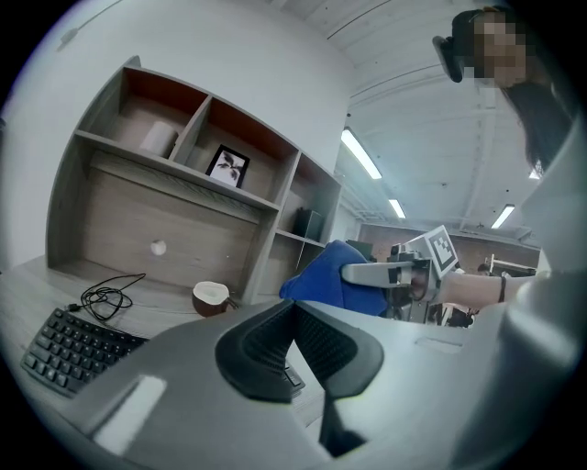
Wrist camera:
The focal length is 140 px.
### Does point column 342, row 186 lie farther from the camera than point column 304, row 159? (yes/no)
Yes

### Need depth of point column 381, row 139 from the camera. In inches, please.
70.7 inches

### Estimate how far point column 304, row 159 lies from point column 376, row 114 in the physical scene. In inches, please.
79.6 inches

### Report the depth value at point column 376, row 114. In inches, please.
55.0 inches

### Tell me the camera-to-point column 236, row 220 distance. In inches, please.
18.2 inches

